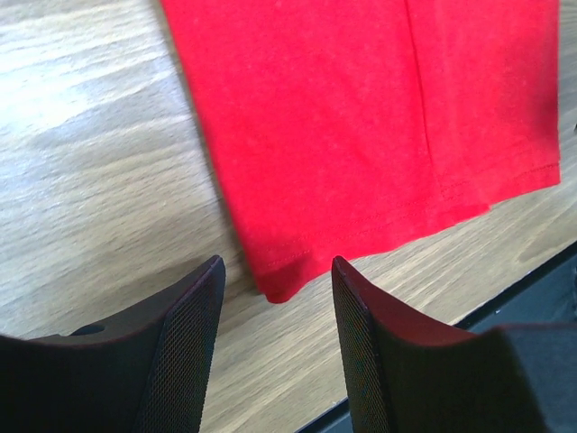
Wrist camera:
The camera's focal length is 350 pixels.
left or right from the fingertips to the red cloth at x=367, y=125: Right
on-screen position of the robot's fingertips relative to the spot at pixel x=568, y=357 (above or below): Above
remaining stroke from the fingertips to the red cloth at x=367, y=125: 66 mm
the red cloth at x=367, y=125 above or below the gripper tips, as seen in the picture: Above
